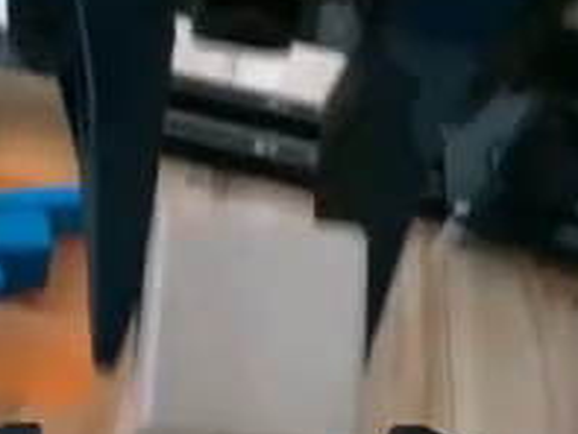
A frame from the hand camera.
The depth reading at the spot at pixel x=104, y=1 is 15.9cm.
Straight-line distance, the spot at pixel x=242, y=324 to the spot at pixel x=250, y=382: 0.7cm.
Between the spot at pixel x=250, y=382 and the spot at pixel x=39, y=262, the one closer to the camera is the spot at pixel x=250, y=382.
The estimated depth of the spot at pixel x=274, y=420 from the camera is 11.5cm.
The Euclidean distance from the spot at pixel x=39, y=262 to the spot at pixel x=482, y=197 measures 28.8cm.
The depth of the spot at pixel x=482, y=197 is 62.3cm.
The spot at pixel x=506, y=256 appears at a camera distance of 62.0cm.
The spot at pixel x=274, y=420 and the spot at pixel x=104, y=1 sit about 8.0cm from each other.
